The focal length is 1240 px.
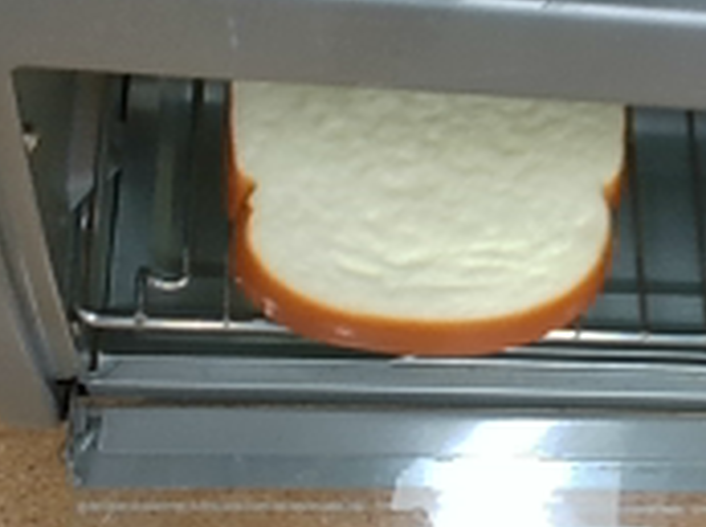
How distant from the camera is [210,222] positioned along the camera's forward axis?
0.348m

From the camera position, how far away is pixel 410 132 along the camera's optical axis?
0.313m

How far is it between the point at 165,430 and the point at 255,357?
0.110 ft

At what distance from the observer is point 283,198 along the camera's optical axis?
30.5 cm

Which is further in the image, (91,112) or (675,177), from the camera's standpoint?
(675,177)

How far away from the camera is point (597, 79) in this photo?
0.781 feet

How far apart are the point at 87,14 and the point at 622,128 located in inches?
5.83

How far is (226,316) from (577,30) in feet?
0.421

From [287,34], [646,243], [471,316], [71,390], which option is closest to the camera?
[287,34]

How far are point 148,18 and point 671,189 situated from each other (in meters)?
0.233

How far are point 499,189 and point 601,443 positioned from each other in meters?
0.106

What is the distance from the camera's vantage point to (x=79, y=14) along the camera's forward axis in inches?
8.96

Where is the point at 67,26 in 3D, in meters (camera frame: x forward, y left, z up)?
(0.230, 0.050, 0.042)

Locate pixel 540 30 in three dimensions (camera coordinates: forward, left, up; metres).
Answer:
(0.229, -0.035, 0.043)

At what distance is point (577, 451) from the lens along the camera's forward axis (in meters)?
0.374

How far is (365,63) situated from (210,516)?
23.4 centimetres

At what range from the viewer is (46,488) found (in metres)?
0.430

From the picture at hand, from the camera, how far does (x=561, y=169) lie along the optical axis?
0.312 meters

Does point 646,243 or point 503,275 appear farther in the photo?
point 646,243

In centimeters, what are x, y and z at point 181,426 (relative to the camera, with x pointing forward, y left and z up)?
(36.7, 4.9, -4.7)

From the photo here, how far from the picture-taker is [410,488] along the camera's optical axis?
37.2 centimetres

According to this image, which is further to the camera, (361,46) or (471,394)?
(471,394)

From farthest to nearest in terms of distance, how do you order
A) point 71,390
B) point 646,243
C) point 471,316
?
point 646,243
point 71,390
point 471,316
